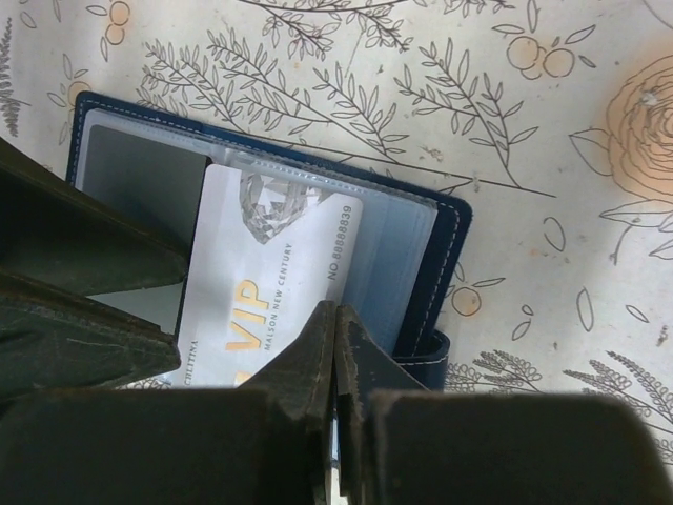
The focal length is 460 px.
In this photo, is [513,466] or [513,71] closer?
[513,466]

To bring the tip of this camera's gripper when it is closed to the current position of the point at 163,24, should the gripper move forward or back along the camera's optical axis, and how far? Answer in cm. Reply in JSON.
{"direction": "forward", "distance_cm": 2.3}

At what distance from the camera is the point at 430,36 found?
142mm

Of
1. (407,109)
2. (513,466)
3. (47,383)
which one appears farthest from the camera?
(407,109)

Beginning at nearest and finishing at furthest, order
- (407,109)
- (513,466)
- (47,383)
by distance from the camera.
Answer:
(513,466), (47,383), (407,109)

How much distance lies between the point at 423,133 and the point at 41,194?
12.1cm

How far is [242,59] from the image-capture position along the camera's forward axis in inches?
6.42

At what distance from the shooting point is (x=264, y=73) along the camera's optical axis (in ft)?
0.528

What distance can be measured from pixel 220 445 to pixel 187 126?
0.159 metres

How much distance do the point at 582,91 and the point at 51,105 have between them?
0.666 feet

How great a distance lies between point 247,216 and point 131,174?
54 mm

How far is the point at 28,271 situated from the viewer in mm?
152

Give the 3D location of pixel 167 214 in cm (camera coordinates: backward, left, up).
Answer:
(-16.9, 6.3, 1.4)

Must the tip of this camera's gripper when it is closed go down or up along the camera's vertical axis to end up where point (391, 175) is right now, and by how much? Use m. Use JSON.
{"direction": "up", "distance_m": 0.045}

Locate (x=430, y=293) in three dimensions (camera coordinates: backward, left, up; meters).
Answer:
(-0.145, -0.030, -0.013)

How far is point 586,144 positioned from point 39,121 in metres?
0.213

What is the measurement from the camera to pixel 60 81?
190 mm

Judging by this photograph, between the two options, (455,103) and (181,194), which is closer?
(455,103)

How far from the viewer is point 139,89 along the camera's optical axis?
178mm

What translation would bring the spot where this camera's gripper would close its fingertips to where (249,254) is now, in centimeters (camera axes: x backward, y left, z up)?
(-0.6, 2.9, 1.9)

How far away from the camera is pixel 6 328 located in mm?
109

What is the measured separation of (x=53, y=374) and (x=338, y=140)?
110mm

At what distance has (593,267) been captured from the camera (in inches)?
5.29

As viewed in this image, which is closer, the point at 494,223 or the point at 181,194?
the point at 494,223

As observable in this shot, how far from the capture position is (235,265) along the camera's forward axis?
0.157 metres

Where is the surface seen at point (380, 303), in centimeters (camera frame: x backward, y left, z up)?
(-14.7, -1.4, -1.6)

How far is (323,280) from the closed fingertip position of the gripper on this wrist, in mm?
12
